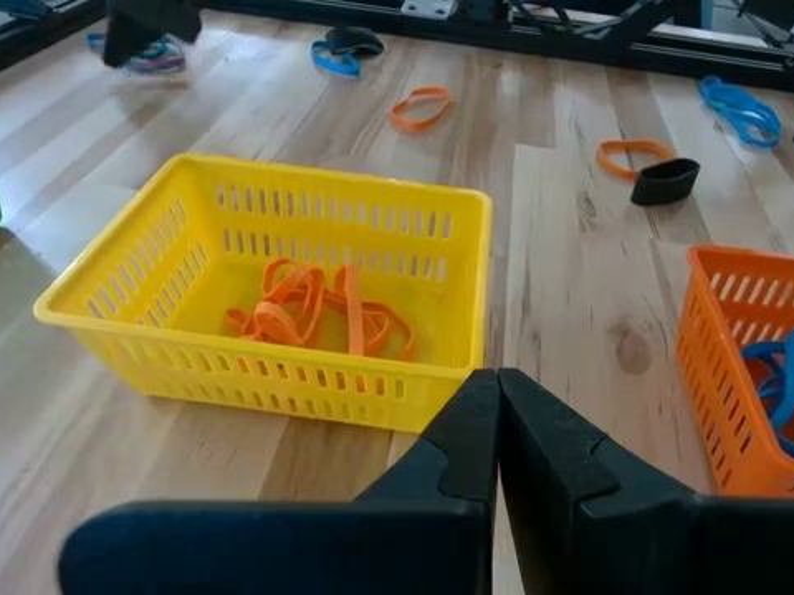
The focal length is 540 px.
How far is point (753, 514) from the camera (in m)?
0.035
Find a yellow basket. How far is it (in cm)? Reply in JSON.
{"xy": [225, 214], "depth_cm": 26.6}
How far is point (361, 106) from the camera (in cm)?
43.4
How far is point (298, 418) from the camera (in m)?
0.221
